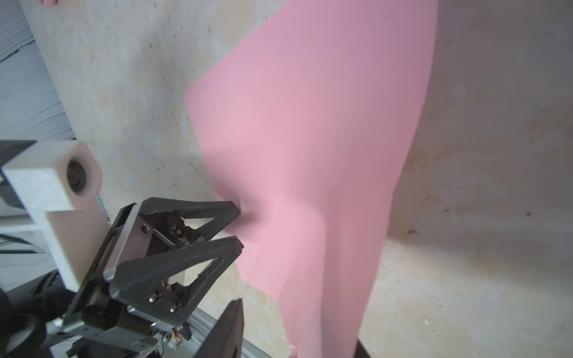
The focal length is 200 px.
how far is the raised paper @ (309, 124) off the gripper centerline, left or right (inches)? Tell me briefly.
Estimate: 0.6 in right.

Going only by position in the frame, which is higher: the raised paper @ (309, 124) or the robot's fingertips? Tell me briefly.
In the frame, the raised paper @ (309, 124) appears higher than the robot's fingertips.

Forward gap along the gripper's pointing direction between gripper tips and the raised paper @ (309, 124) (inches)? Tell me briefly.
About 2.3 in.

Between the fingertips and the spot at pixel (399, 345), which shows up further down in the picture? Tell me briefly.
In the picture, the spot at pixel (399, 345) appears further down.

